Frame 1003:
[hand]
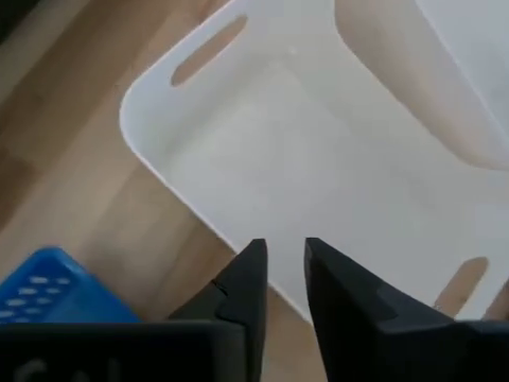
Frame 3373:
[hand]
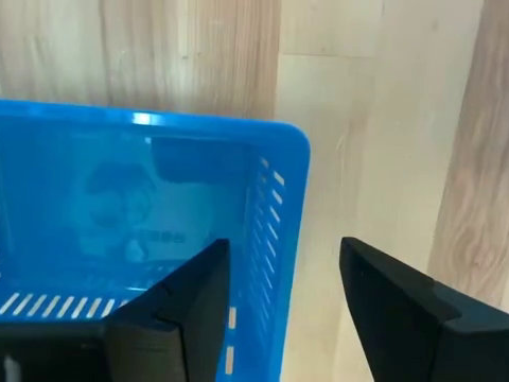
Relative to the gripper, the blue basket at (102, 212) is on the left.
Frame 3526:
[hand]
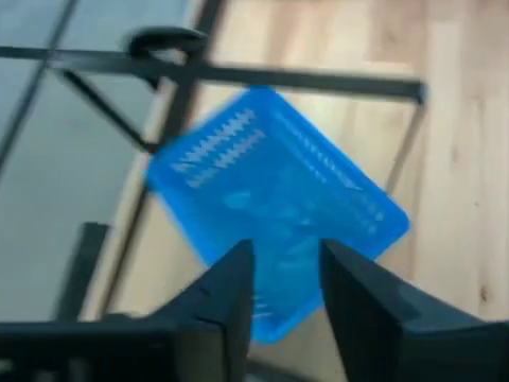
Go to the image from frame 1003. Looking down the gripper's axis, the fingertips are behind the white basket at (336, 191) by one hundred forty millimetres.
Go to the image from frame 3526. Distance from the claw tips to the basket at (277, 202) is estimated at one hundred seventy-five millimetres.
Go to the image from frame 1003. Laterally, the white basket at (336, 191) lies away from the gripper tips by fifty millimetres to the right.
